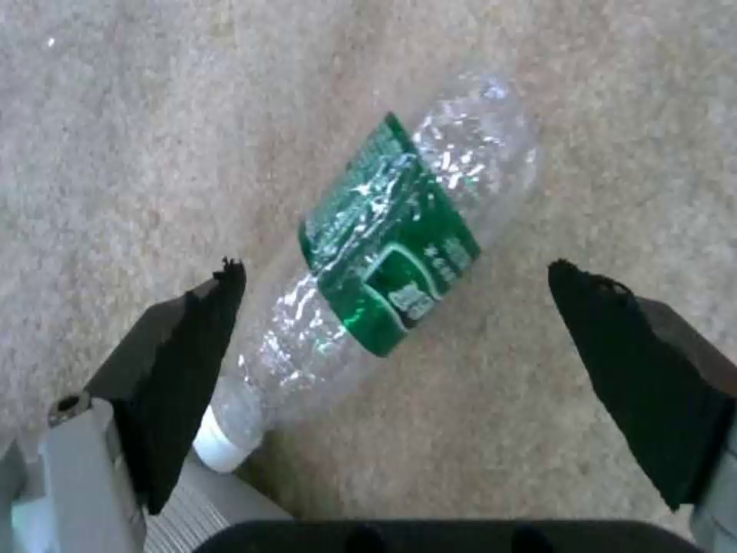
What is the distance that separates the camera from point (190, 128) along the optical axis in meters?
0.20

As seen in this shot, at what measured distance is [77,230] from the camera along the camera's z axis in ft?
0.71

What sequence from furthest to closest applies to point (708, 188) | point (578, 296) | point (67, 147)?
point (67, 147) > point (708, 188) > point (578, 296)

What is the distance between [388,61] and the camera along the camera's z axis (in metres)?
0.19

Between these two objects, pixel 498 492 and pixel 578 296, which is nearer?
pixel 578 296

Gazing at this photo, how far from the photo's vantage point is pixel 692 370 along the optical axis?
76mm

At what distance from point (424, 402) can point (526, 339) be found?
5.8 cm

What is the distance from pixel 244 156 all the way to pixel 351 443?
13.1 centimetres

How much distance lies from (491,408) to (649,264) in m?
0.09

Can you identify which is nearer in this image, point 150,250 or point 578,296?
point 578,296

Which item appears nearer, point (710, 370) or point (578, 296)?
point (710, 370)

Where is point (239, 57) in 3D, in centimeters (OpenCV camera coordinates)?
(-6.9, -8.7, 19.8)

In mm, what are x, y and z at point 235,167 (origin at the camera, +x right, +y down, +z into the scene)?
(-73, -45, 203)

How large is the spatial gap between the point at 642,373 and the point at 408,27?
0.15 metres

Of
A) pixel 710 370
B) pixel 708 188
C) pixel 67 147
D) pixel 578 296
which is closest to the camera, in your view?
pixel 710 370

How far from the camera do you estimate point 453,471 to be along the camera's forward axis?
0.20 m

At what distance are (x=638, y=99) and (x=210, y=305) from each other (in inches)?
7.84

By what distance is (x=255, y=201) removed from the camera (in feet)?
0.66

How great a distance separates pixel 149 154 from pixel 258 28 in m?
0.08

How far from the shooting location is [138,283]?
0.707 ft

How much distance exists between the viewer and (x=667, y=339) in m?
0.08

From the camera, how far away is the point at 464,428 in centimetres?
19.7

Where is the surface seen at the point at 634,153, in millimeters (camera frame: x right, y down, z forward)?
(127, -45, 178)
